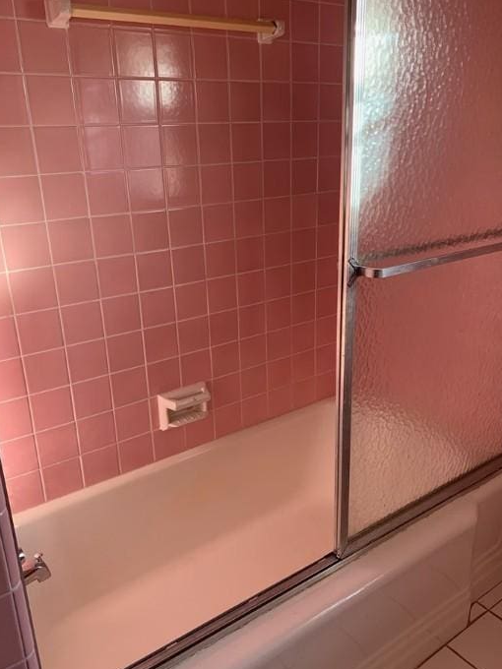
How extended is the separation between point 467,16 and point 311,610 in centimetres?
138

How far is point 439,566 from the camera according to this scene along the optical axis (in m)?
1.53

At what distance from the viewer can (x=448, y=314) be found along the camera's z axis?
151 cm

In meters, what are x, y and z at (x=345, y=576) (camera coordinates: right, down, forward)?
(0.23, 0.58, 1.37)

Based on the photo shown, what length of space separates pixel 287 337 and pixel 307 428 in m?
0.36

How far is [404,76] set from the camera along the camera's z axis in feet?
3.96

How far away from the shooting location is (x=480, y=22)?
1.33 m

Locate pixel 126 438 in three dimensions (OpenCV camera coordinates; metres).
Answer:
(-0.38, 0.32, 1.76)

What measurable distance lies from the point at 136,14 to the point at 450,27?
73 centimetres

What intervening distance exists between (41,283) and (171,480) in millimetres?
752

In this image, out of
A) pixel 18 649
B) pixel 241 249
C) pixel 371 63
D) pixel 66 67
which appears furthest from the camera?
pixel 241 249

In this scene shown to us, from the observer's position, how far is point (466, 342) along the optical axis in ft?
5.21

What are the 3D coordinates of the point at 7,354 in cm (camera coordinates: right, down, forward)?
(-63, 5, 150)

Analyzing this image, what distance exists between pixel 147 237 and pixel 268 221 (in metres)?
0.43

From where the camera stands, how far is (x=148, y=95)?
5.09 ft

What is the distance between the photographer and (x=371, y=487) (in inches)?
58.2

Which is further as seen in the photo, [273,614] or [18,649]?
[273,614]

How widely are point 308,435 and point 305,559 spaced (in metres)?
0.45

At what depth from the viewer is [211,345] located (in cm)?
186

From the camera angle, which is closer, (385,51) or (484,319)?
(385,51)

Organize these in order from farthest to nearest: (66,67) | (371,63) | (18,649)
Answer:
(66,67), (371,63), (18,649)

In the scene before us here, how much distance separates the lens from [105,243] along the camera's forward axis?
1585 mm

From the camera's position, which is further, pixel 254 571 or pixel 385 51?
pixel 254 571
